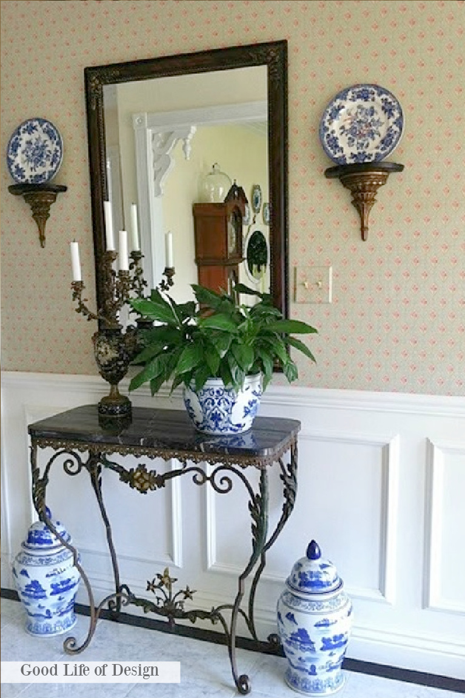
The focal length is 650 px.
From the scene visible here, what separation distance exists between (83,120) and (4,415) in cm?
119

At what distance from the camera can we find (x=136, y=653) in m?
2.21

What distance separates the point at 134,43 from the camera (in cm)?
220

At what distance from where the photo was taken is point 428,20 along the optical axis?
1831mm

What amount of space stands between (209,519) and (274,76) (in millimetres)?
1490

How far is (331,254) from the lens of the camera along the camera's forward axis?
203 cm

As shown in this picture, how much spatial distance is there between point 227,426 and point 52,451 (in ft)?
3.16

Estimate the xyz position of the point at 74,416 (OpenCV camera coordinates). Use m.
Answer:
(-0.53, 0.23, 2.17)

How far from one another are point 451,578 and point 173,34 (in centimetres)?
195

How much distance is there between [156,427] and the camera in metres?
2.01

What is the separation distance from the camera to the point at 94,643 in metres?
2.27

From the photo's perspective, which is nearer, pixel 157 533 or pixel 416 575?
pixel 416 575

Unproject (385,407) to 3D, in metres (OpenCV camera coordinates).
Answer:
(0.47, 0.18, 2.01)

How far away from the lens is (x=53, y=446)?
204 cm

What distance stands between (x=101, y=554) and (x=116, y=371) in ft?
2.76

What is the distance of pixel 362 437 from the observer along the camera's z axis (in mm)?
2049

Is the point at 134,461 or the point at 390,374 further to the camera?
the point at 134,461

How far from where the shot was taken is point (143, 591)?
2445 millimetres

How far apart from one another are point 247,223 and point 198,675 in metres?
1.45

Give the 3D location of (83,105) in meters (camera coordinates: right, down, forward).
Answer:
(-0.53, -0.86, 2.30)
